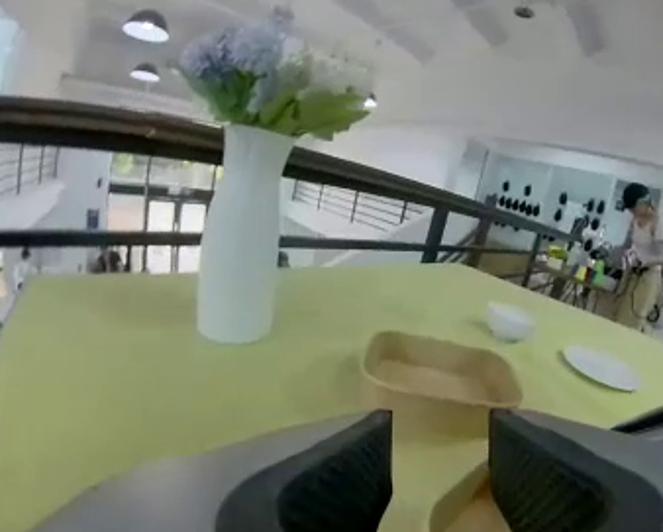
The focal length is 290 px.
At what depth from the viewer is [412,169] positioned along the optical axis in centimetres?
510.2

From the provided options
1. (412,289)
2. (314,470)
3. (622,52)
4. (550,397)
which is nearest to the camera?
(314,470)

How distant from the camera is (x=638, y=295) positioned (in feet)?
4.428

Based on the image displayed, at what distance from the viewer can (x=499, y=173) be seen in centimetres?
499.3

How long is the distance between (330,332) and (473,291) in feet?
1.554

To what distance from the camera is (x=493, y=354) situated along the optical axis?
310 millimetres

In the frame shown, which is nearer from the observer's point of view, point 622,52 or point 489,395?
point 489,395

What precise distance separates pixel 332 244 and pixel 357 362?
1.911ft

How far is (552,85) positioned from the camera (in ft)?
9.479

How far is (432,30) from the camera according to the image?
368.7cm

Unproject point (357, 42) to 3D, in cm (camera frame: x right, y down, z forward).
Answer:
(17.8, -366.8, 431.0)

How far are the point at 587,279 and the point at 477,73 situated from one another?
399.8 centimetres

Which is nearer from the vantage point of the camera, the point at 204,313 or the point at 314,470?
the point at 314,470

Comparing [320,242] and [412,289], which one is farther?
[320,242]

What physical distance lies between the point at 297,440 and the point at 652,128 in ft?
14.298

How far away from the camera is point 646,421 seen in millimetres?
103

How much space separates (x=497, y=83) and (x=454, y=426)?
4965mm

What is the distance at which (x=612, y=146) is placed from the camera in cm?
232.1

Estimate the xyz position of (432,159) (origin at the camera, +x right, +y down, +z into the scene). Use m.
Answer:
(1.640, -1.854, 4.726)

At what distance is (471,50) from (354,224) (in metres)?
3.822

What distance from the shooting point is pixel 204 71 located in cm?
24.2

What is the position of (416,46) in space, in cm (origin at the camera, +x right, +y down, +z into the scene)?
(117.0, -378.0, 426.3)

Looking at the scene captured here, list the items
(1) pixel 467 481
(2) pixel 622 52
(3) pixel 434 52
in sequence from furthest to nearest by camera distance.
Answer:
(3) pixel 434 52 → (2) pixel 622 52 → (1) pixel 467 481
